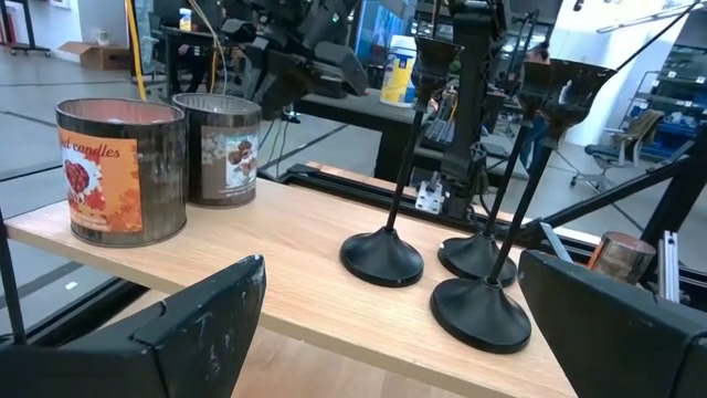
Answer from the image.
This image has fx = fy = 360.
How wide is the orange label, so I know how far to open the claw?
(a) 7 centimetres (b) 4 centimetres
(b)
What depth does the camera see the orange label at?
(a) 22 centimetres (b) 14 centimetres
(a)
